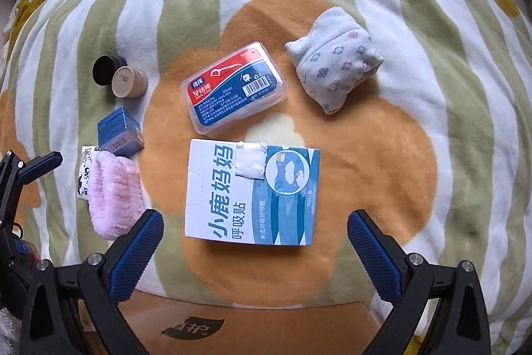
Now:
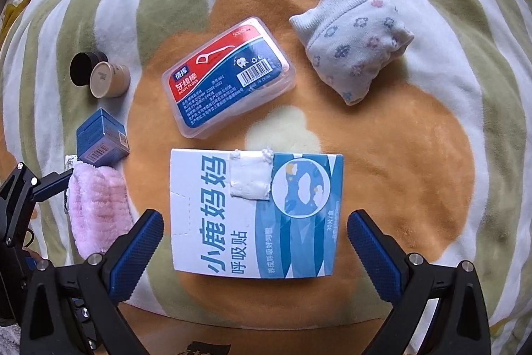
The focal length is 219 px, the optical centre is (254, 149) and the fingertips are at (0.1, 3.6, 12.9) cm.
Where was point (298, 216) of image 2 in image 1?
[284, 193]
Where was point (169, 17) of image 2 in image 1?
[186, 34]
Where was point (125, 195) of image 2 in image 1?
[139, 183]
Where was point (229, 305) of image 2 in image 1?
[224, 279]
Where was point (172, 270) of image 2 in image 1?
[177, 245]
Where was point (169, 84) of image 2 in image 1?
[187, 90]
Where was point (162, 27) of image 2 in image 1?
[180, 42]
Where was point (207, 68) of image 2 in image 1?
[219, 80]
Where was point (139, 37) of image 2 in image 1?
[159, 48]
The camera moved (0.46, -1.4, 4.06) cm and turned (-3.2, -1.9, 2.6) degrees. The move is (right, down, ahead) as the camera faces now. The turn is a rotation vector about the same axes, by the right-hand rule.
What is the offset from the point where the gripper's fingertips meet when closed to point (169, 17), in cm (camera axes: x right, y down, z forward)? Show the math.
Same point in image 1: (186, 34)
Lens distortion: too large to triangulate
Estimated depth ≈ 16.1 cm
Right of the camera ≈ -7.7 cm
Down from the camera ≈ -11.9 cm
Offset = (right, down, depth) − fingertips = (-7.7, -11.9, 16.1) − (0.1, 3.6, 12.9) = (-7.8, -15.5, 3.2) cm
Between the fingers? no
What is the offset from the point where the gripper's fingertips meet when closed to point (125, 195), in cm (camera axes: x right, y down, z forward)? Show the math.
Same point in image 1: (139, 183)
Lens distortion: too large to triangulate
Estimated depth ≈ 17.4 cm
Right of the camera ≈ -11.9 cm
Down from the camera ≈ 4.3 cm
Offset = (right, down, depth) − fingertips = (-11.9, 4.3, 17.4) − (0.1, 3.6, 12.9) = (-12.0, 0.7, 4.5) cm
Between the fingers? no
